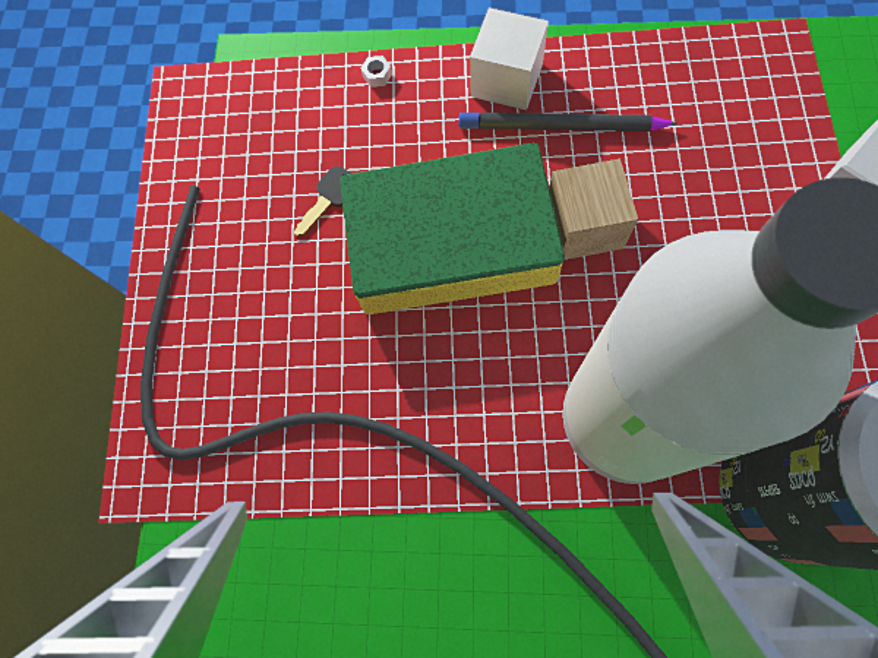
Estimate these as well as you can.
- From the wrist cam's point of view, where is the surface at (665, 570) relative to the gripper's aim, horizontally and vertically (cm)? Tell me briefly.
- 10.8 cm to the right and 13.4 cm down.
- The can located at (826, 487) closer than 40 cm to the fingertips?
- Yes
- vertical offset, wrist-cam image, gripper line to the bottle located at (736, 335)
Give it in cm. Tell me briefly.
- Just 2.7 cm up.
- Lateral offset, tool tip to the bottle located at (736, 335) (cm)? Tell me briefly.
- 7.2 cm to the right.
- Do I correct left or right to get aligned with the key located at (325, 199)? Tell me briefly.
- The key located at (325, 199)? left.
